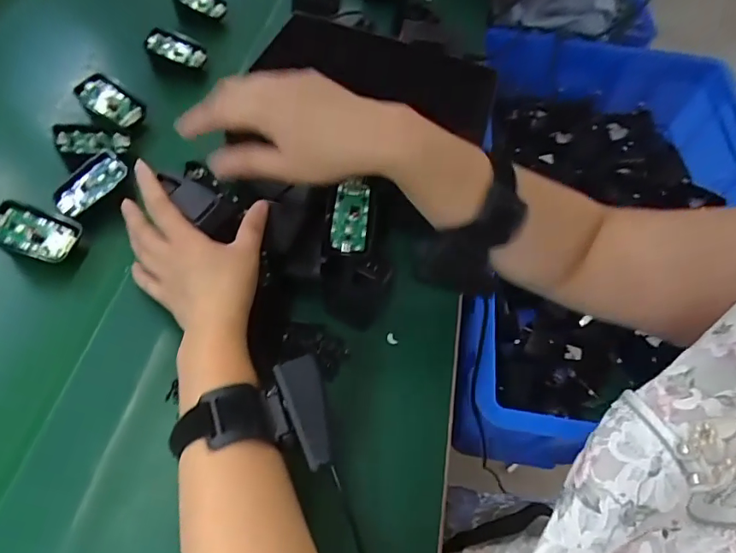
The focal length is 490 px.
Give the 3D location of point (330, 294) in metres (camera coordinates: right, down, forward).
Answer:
(-0.034, 0.016, 0.425)

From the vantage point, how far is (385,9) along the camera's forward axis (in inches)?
23.73

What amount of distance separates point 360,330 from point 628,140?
1.868 ft

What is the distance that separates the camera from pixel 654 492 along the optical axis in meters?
0.238

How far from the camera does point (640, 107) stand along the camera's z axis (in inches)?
28.83

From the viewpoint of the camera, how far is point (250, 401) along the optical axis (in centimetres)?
29.8

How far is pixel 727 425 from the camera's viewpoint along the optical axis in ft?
0.737

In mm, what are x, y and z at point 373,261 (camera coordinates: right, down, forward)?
(4, -13, 433)

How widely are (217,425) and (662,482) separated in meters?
0.228

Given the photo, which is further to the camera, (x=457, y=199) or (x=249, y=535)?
(x=457, y=199)

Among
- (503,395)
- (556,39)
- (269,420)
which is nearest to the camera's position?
(269,420)

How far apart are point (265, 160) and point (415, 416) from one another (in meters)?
0.232

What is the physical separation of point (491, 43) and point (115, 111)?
0.459 m

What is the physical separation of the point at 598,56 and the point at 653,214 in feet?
1.624

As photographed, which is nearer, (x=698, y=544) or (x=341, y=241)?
(x=698, y=544)

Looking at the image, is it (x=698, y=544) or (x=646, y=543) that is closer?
(x=698, y=544)

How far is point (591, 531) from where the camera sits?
0.814 feet

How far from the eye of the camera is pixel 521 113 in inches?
30.54

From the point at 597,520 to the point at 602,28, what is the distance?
70.2 cm

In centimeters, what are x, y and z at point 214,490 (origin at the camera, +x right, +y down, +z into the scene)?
(-8.4, 11.6, 25.9)

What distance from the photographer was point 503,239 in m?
0.346

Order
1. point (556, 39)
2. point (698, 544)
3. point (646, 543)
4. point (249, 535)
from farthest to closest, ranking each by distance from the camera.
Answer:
point (556, 39)
point (249, 535)
point (646, 543)
point (698, 544)

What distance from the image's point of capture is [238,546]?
24.3cm
